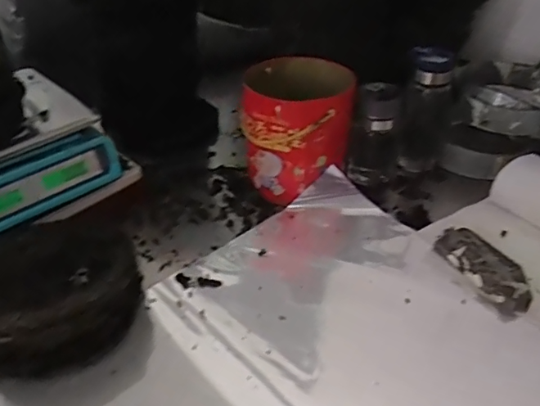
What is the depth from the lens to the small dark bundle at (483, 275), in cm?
69.2
